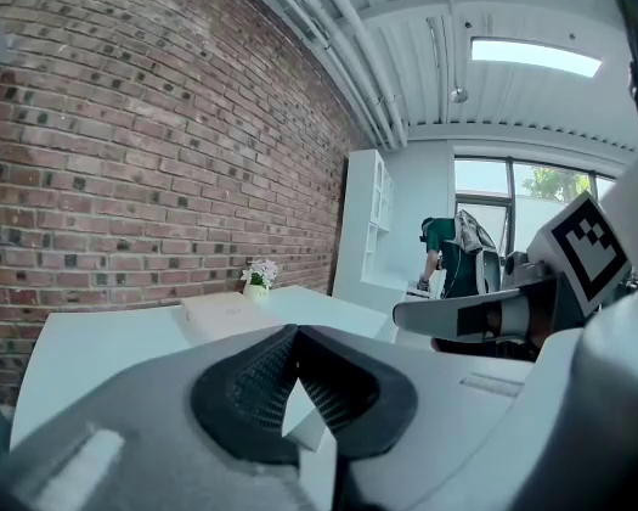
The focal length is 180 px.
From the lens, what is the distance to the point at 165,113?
39.5 cm

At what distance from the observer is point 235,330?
44.2 cm

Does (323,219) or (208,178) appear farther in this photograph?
(323,219)

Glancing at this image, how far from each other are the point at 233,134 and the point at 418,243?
2.43m

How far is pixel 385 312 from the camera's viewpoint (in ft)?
4.76

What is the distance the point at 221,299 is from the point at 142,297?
0.29 meters

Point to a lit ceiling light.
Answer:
[534,55]

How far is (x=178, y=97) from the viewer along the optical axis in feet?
1.33

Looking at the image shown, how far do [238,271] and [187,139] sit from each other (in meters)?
0.62

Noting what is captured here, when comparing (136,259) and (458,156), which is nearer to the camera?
(136,259)

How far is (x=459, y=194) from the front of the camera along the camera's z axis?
2268mm

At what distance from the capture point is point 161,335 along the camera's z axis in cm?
39.7

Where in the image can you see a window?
(511, 192)

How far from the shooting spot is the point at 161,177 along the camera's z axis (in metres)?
0.45

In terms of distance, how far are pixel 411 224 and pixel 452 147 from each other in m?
1.29

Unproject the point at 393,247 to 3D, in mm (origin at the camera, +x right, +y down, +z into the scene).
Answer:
(1021, -99, 2477)

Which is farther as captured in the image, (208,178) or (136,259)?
(208,178)

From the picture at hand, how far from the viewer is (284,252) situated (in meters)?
1.11

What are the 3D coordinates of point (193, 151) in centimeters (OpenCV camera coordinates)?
(-46.6, -39.1, 52.9)
